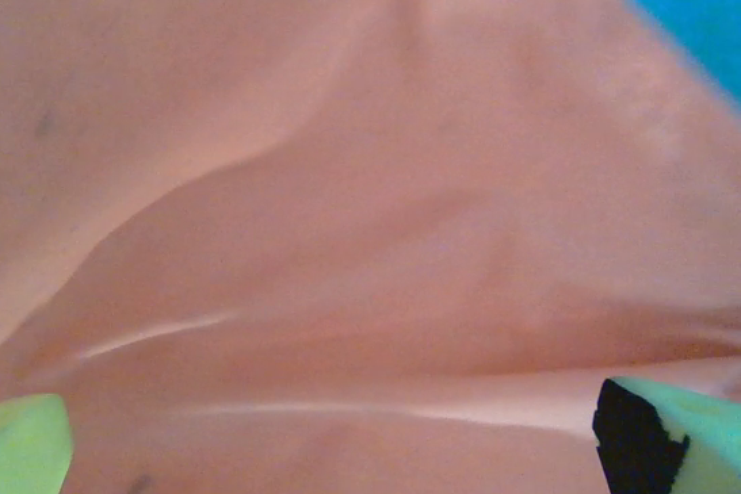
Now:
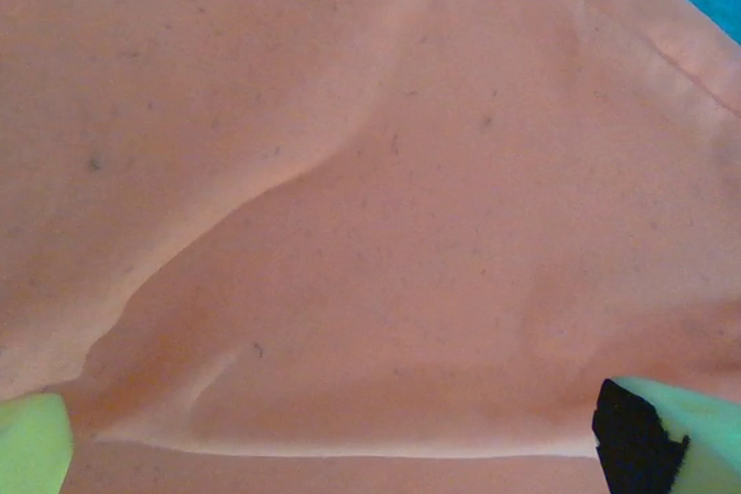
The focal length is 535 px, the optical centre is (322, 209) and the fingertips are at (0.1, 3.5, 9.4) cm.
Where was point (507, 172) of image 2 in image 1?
[463, 173]
